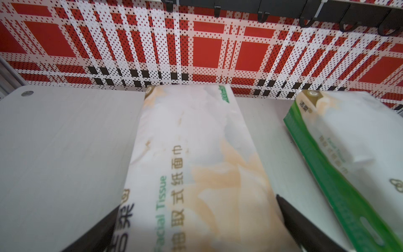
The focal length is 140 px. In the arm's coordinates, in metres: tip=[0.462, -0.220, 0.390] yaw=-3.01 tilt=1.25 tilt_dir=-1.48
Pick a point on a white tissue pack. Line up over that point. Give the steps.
White tissue pack: at (191, 141)
Where the gripper would land: (199, 217)
Gap right in the picture: about -0.010 m
Gap up in the picture: about 0.028 m
Picture right, in the arm's axes = (cos(yaw), sin(yaw)) = (cos(-3.01), sin(-3.01)) = (-0.991, -0.131)
Picture up, in the arm's axes = (-sin(yaw), cos(yaw)) = (0.131, -0.991)
Move = gap right * picture right + gap up * picture up = -0.010 * (-0.991, -0.131) + 0.028 * (0.131, -0.991) = (0.014, -0.026) m
Target = tip + move = (0.462, -0.220) + (0.014, -0.026) = (0.476, -0.246) m
Distance to move = sqrt(0.014^2 + (-0.026)^2) = 0.030 m
Already lined up (within 0.02 m)? 0.030 >= 0.02, so no
